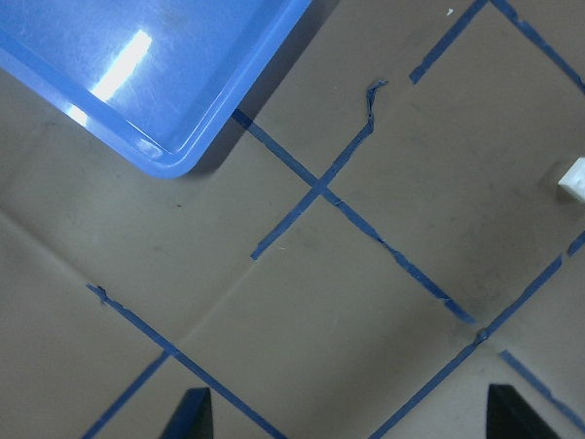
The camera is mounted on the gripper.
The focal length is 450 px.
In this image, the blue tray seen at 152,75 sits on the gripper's left.
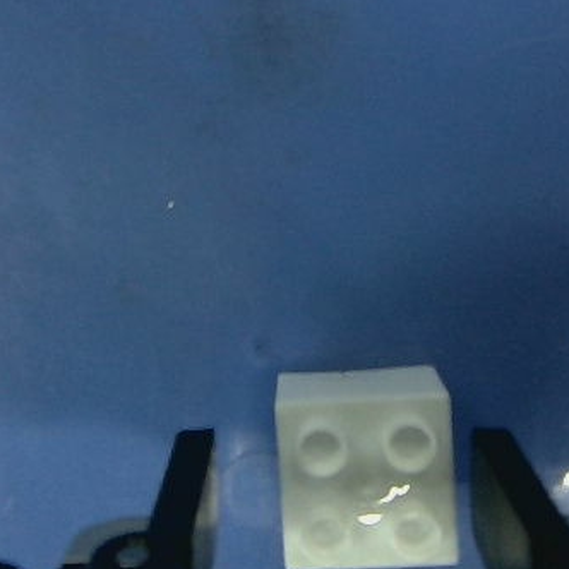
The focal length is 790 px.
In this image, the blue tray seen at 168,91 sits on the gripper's left.
